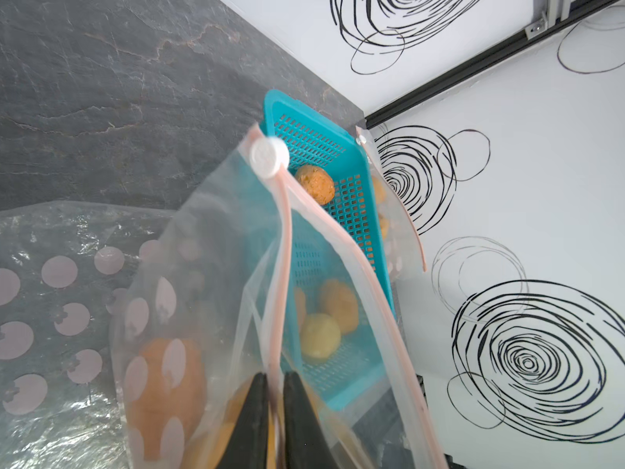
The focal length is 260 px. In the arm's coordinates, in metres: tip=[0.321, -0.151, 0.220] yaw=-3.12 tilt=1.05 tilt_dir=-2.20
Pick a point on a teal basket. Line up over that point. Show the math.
Teal basket: at (321, 145)
Where the gripper would land: (103, 347)
Gap right in the picture ≈ 0.244 m
Gap up in the picture ≈ 0.277 m
Picture right, in the arm's axes = (cos(yaw), sin(yaw)) = (cos(-3.12), sin(-3.12)) = (-1.000, -0.022)
Picture up, in the arm's axes = (-sin(yaw), cos(yaw)) = (0.022, -1.000)
Move = gap right × picture right + gap up × picture up = 0.244 × (-1.000, -0.022) + 0.277 × (0.022, -1.000) = (-0.238, -0.282) m
Goal = tip + move = (0.321, -0.151) + (-0.238, -0.282) = (0.083, -0.433) m
Distance to move = √((-0.238)² + (-0.282)²) = 0.369 m
Lined up to begin with (within 0.02 m)? 0.369 ≥ 0.02, so no
